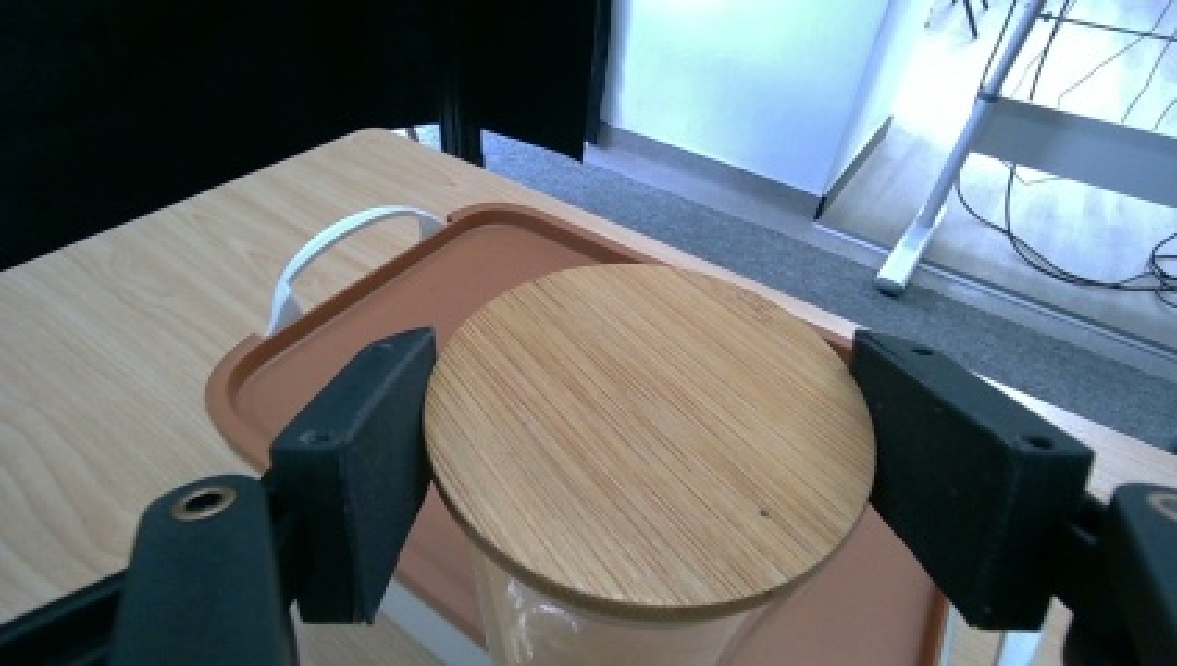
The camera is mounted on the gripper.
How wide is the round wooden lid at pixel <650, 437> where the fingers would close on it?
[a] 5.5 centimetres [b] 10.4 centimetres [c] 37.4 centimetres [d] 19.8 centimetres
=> a
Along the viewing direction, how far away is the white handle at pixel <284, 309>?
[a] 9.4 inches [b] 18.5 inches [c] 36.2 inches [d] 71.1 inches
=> a
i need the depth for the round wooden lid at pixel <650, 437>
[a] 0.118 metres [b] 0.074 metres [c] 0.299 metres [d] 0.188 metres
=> b
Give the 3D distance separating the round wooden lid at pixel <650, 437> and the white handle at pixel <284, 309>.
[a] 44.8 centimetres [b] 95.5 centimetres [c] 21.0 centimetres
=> c
